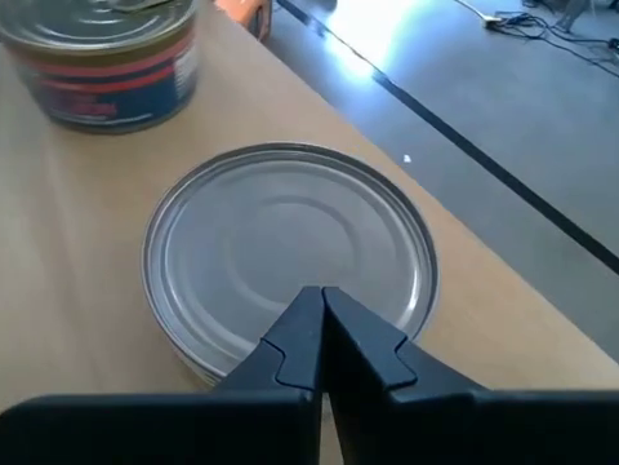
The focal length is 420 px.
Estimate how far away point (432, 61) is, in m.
2.191
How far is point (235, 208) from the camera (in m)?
0.162
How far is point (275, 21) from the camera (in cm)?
231.1
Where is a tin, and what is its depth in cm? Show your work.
Position in the image: (284, 218)
Edge pixels: (145, 284), (423, 221)
Span in pixels = sqrt((423 - 145)^2 + (284 - 221)^2) = 285 px
Physical span: about 10.4 cm
Distance = focal length * physical span / span in pixels = 420 * 10.4 / 285 = 15.3 cm
